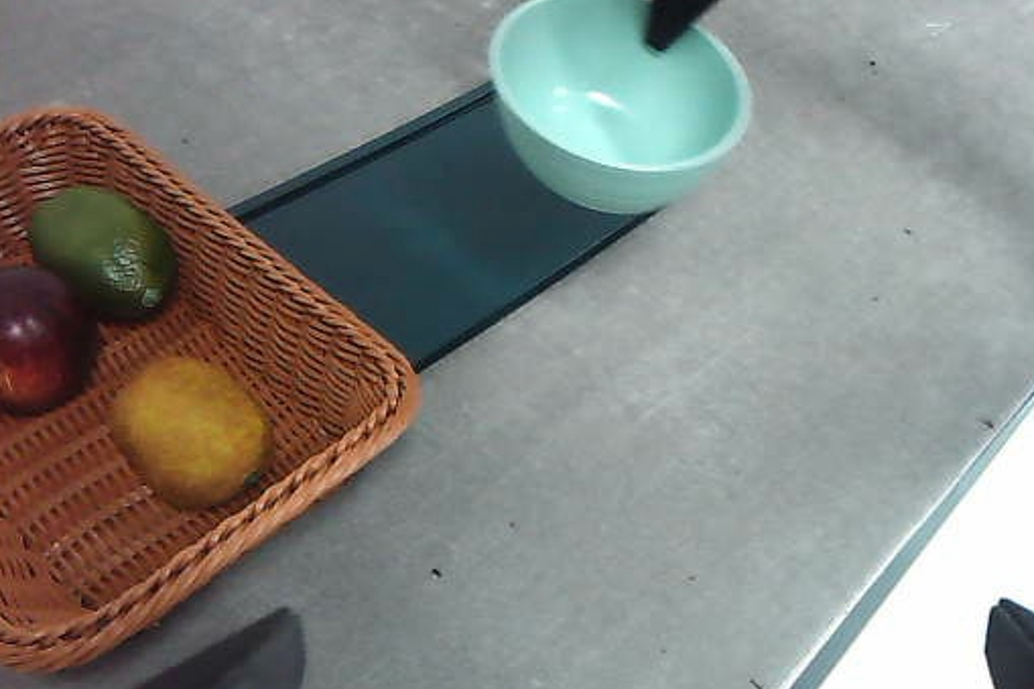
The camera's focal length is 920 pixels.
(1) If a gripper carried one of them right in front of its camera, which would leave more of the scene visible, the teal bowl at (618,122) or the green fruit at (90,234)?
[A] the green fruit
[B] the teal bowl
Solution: [A] the green fruit
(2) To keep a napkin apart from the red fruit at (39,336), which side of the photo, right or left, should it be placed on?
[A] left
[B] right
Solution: [B] right
